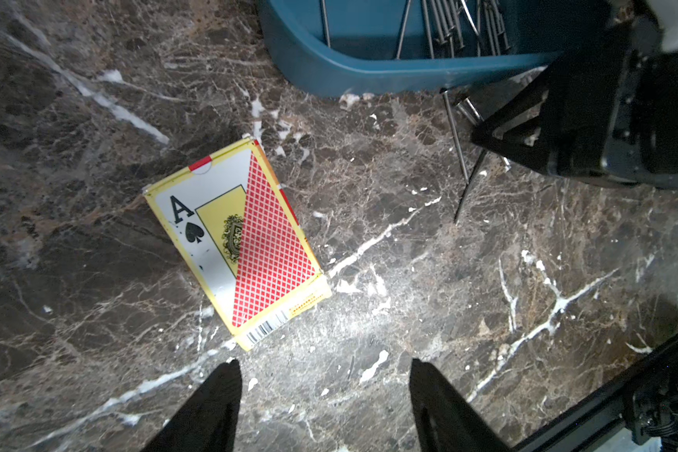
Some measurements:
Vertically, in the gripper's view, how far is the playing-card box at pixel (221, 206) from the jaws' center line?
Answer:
up: 3.0 centimeters
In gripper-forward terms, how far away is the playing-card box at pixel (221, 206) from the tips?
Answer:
approximately 7.6 centimeters
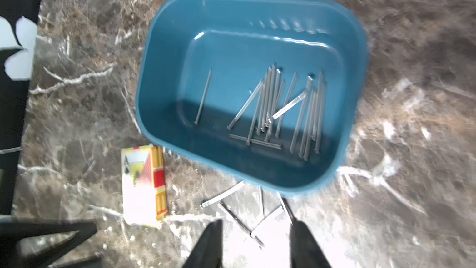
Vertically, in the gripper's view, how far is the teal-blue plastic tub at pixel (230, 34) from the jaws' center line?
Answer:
up: 4.5 centimeters
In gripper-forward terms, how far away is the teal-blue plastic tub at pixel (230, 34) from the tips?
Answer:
approximately 23.5 centimeters
